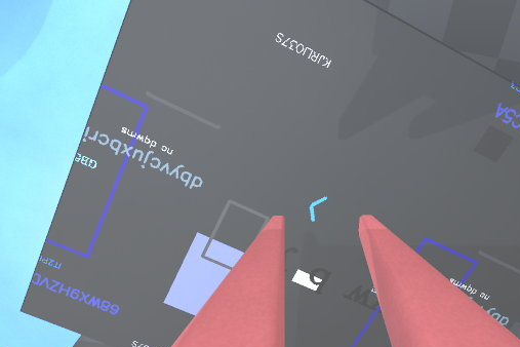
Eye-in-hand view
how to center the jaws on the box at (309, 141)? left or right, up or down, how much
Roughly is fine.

Shift it 0 centimetres left and 1 centimetre up.

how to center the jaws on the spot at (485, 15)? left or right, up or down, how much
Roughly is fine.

Shift it 8 centimetres right and 5 centimetres up.

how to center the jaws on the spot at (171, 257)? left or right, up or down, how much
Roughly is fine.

Shift it 5 centimetres left and 4 centimetres down.

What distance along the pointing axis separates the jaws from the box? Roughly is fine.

About 4 centimetres along the axis.

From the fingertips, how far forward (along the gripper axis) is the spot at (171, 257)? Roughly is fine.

3 centimetres along the approach axis.

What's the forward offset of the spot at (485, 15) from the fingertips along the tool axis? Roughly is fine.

9 centimetres from the fingertips.

